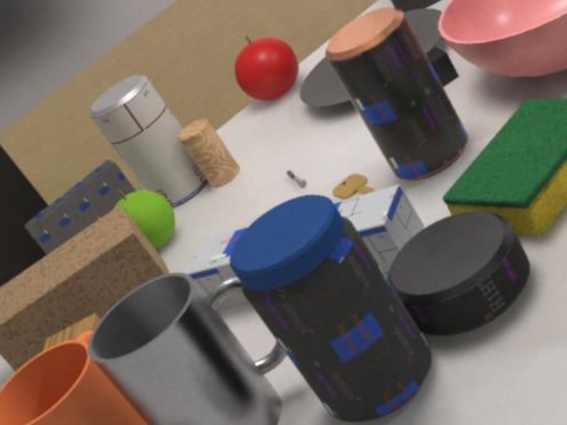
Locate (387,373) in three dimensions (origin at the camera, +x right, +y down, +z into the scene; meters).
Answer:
(0.059, 0.091, 0.577)

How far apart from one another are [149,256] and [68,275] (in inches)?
2.61

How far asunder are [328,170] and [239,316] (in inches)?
7.21

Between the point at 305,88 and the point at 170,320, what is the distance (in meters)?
0.429

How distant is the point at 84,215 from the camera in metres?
2.281

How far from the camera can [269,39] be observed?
1.083 metres

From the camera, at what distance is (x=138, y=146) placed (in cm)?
97.6

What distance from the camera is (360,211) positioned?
2.365 feet

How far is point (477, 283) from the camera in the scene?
597 millimetres

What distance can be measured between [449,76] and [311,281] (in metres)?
0.415

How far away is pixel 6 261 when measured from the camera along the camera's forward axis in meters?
2.413

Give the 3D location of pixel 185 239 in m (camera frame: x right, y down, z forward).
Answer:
(-0.090, 0.025, 0.941)

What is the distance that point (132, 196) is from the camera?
3.079ft

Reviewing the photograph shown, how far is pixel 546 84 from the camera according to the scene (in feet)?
2.668
